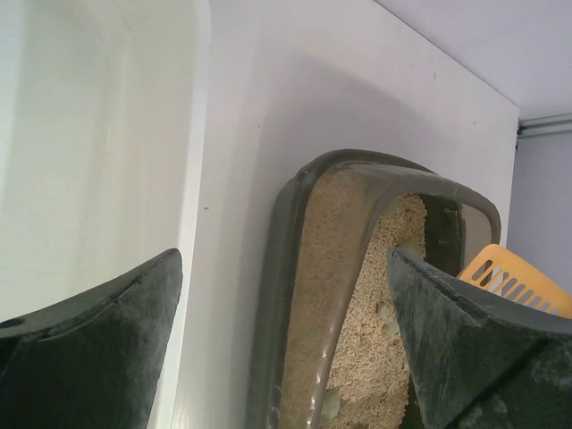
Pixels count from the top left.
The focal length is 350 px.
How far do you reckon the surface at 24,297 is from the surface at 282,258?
approximately 0.166 meters

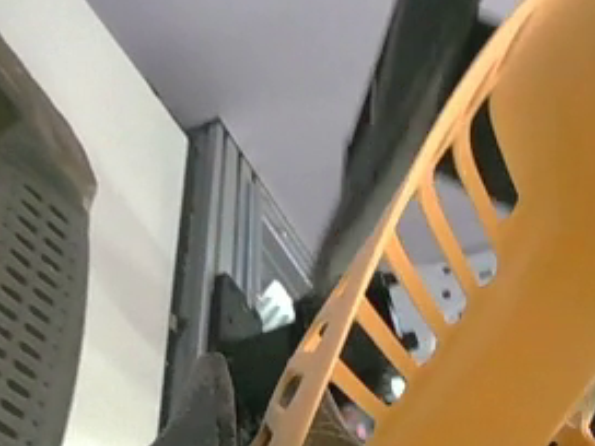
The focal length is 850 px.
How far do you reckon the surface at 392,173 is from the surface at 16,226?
approximately 0.214 meters

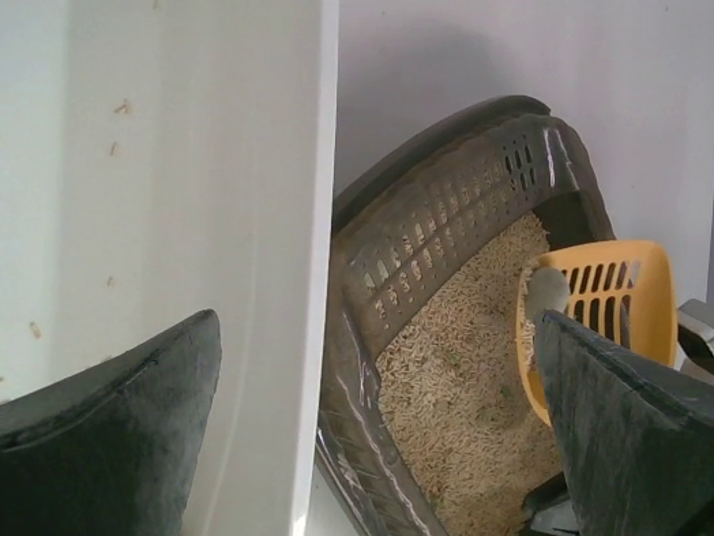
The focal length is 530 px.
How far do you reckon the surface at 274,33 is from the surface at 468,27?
approximately 0.196 meters

